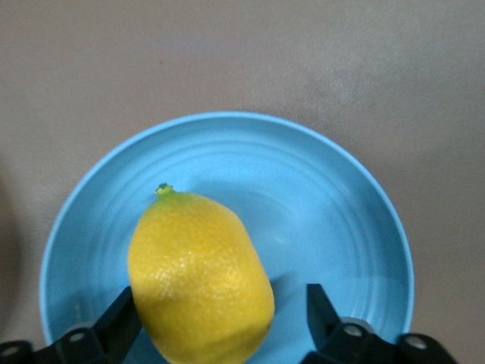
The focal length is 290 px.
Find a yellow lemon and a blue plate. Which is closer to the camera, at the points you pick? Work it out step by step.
Yellow lemon: pixel (199, 277), depth ≈ 11.4 cm
Blue plate: pixel (333, 205), depth ≈ 15.5 cm
Compare the depths: 11.4 < 15.5
Closer: yellow lemon
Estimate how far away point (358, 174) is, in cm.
14.7
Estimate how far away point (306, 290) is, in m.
0.16
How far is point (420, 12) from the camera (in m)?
0.16
